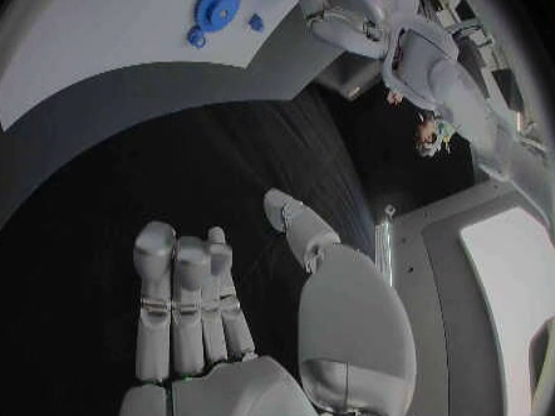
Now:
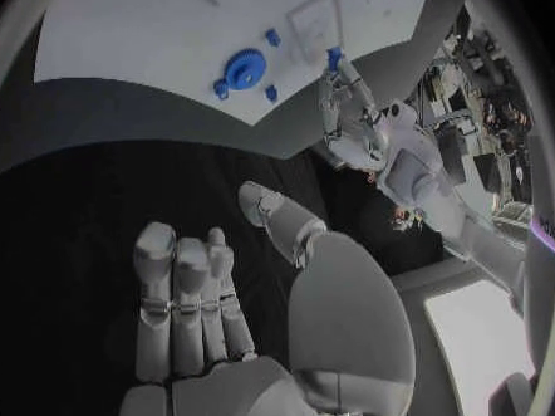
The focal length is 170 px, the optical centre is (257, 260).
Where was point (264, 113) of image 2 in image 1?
[254, 50]
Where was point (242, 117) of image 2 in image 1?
[232, 61]
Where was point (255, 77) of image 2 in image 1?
[231, 10]
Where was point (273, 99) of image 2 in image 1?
[259, 30]
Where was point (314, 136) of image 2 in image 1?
[316, 64]
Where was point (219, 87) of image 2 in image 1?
[193, 36]
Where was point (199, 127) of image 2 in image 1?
[187, 88]
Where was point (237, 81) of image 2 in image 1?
[212, 20]
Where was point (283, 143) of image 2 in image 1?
[284, 81]
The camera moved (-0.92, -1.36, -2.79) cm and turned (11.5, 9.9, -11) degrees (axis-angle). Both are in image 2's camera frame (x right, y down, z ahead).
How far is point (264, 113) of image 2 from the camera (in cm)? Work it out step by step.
Match in image 1: (254, 50)
Lens distortion: too large to triangulate
Estimated depth ~ 32.8 cm
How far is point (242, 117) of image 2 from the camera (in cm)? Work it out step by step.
Match in image 1: (232, 61)
Lens distortion: too large to triangulate
Estimated depth ~ 31.1 cm
